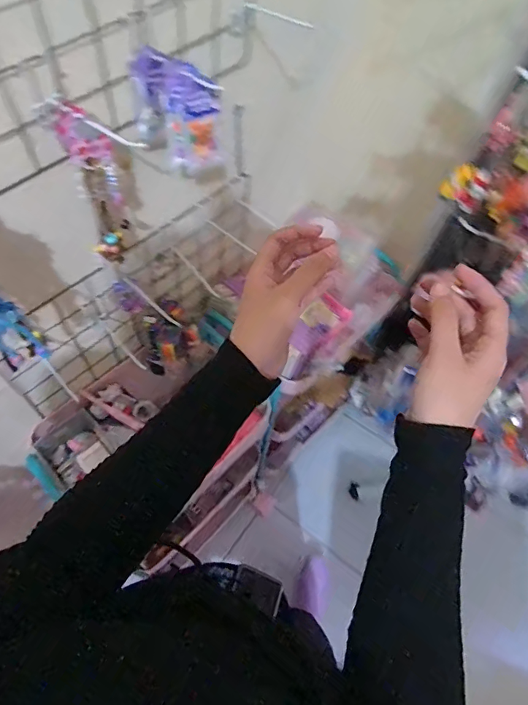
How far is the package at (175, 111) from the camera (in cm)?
52.0
